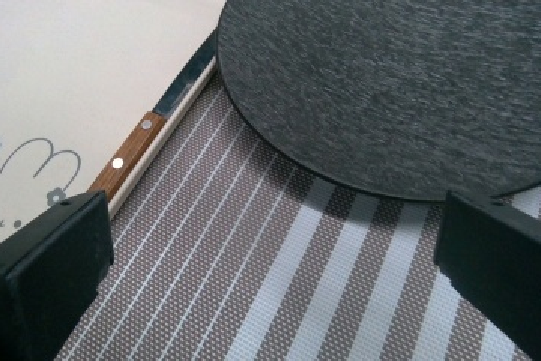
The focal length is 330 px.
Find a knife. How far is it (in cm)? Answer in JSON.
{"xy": [134, 154], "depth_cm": 17.7}
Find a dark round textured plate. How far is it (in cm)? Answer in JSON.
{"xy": [397, 91], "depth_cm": 18.3}
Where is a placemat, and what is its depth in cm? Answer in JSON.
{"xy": [274, 266], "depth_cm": 15.8}
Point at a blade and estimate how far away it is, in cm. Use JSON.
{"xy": [194, 68], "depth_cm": 20.3}
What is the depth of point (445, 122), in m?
0.171
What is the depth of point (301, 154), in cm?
15.8
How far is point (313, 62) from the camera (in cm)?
19.3
